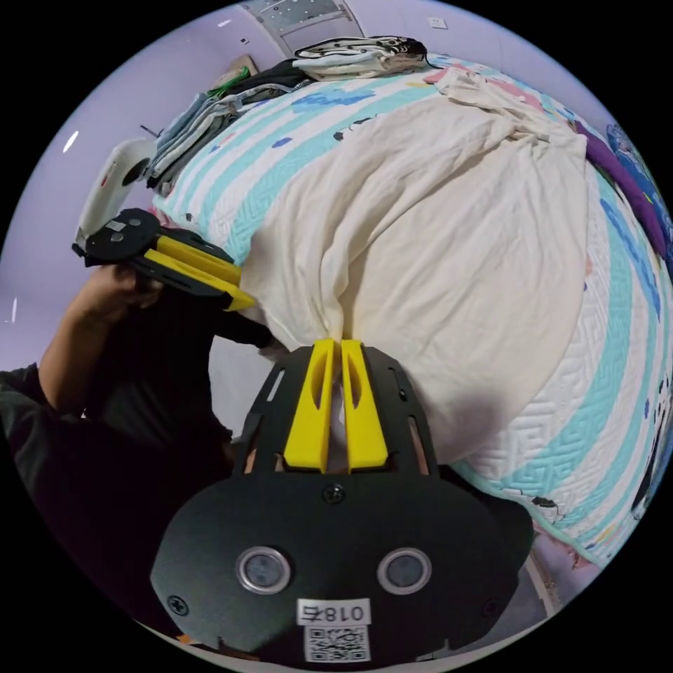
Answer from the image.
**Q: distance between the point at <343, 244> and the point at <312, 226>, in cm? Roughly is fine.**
Around 5 centimetres.

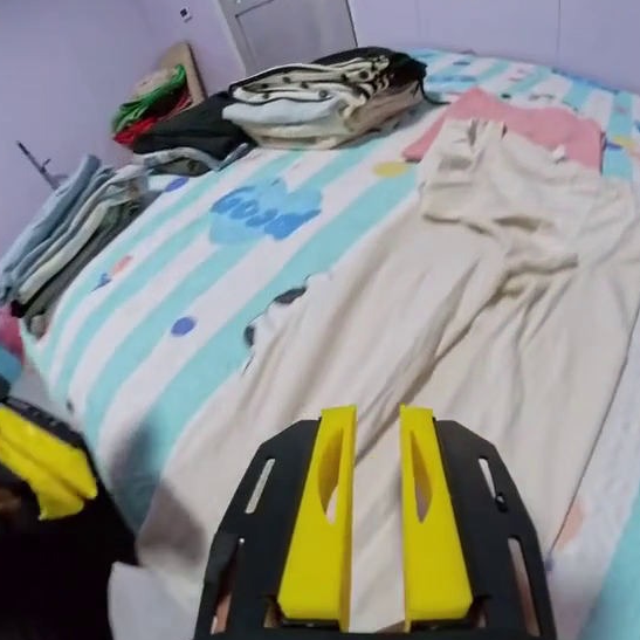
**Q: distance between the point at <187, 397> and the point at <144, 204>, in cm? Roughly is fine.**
Around 63 centimetres.

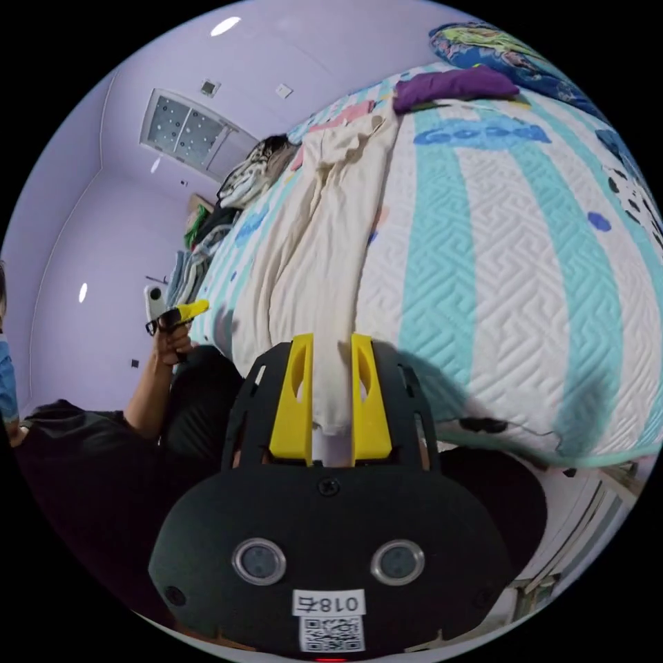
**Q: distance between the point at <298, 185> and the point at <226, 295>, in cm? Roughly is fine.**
Around 36 centimetres.

